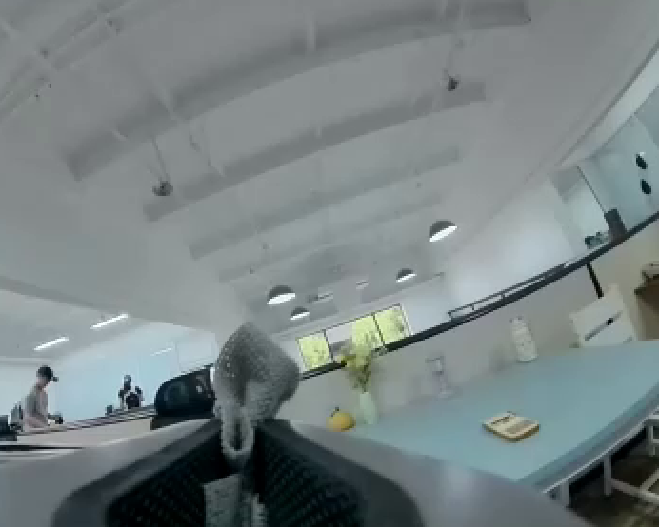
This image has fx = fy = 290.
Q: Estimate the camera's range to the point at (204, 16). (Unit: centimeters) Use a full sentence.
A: The z-distance from the camera to the point at (204, 16) is 170.7 centimeters.
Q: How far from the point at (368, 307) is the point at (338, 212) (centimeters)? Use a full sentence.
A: In the real scene, the point at (338, 212) and the point at (368, 307) are separated by 241.6 centimeters, point to point.
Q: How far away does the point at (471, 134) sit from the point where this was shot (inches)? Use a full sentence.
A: Along the camera's viewing axis, the point at (471, 134) is 197.9 inches out.
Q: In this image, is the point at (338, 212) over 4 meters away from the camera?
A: yes
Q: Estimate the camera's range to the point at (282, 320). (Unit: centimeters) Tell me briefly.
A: The point at (282, 320) sits 678.0 centimeters from the camera.
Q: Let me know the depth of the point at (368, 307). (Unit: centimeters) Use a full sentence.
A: The point at (368, 307) appears at a camera distance of 677.3 centimeters.
